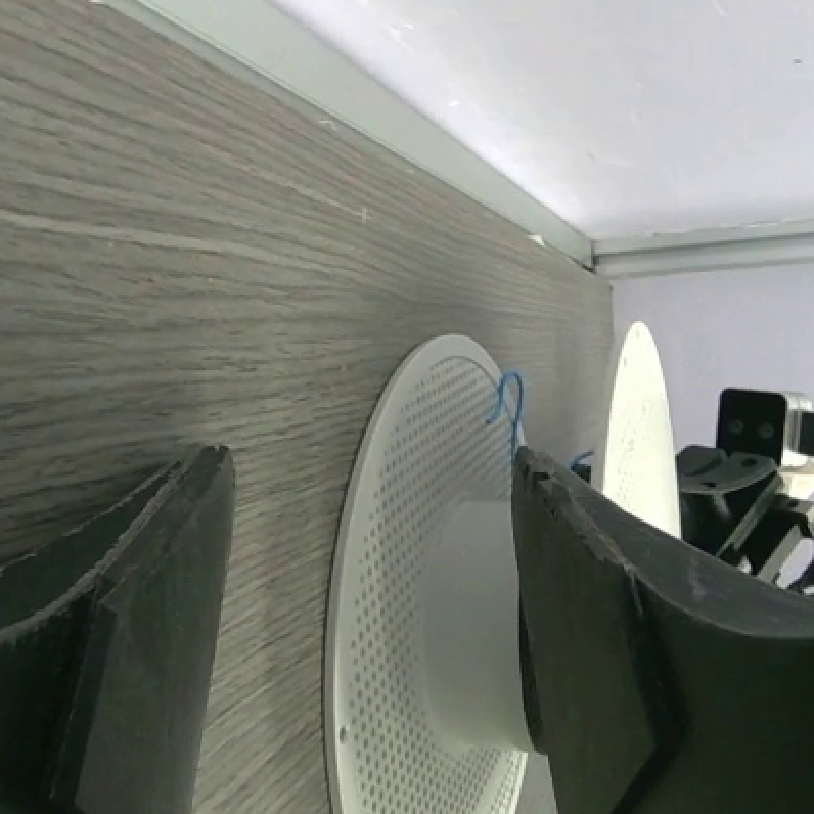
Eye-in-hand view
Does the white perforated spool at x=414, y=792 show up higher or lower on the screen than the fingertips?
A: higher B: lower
B
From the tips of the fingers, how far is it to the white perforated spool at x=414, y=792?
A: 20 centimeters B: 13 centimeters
B
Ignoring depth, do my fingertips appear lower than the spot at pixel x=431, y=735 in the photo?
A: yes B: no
B
